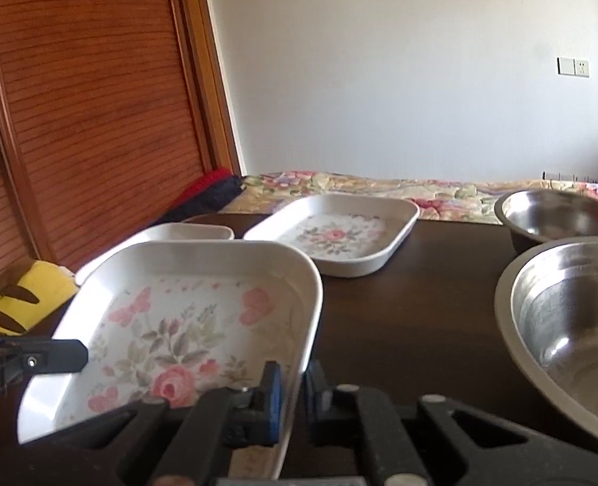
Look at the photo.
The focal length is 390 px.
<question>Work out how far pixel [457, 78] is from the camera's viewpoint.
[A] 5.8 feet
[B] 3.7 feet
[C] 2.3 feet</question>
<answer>[A]</answer>
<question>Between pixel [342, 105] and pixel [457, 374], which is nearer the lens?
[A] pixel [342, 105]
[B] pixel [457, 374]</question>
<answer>[B]</answer>
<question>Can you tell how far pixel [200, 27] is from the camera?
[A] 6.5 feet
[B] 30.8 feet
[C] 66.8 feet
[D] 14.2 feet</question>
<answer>[A]</answer>
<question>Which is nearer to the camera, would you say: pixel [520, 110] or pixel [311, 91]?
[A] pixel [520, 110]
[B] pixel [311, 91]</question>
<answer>[A]</answer>
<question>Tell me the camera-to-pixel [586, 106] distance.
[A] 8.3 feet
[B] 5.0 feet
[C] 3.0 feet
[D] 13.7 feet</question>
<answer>[B]</answer>
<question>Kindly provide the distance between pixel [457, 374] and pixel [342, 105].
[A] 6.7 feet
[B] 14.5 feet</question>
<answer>[A]</answer>
